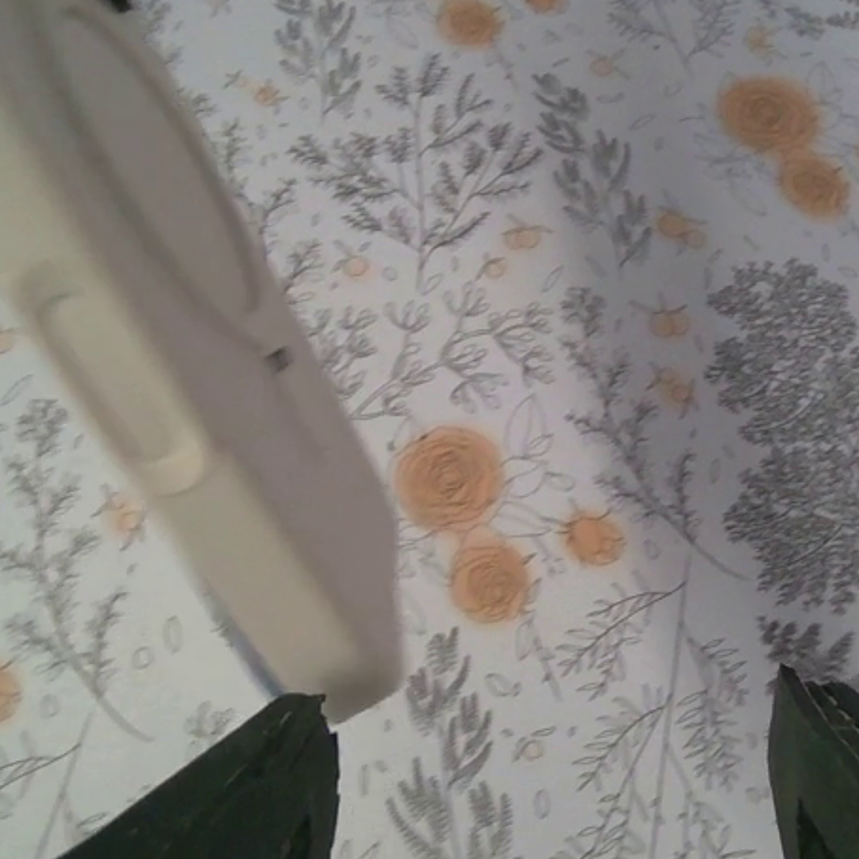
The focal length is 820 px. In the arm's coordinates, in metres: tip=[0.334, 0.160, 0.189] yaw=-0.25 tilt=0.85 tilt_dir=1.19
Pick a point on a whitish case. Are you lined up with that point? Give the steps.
Whitish case: pixel (40, 127)
Going straight down, the gripper lands at: (500, 765)
Offset right in the picture ≈ -0.059 m
Offset up in the picture ≈ 0.056 m
Picture right, in the arm's axes = (cos(yaw), sin(yaw)) = (cos(-0.25), sin(-0.25)) = (0.969, -0.247)
Picture up, in the arm's axes = (-sin(yaw), cos(yaw)) = (0.247, 0.969)
Move = offset right × picture right + offset up × picture up = -0.059 × (0.969, -0.247) + 0.056 × (0.247, 0.969) = (-0.043, 0.069) m
Goal = tip + move = (0.334, 0.160) + (-0.043, 0.069) = (0.291, 0.229) m
Distance to move = √((-0.043)² + 0.069²) = 0.081 m
Lined up (within 0.02 m)? 0.081 ≥ 0.02, so no
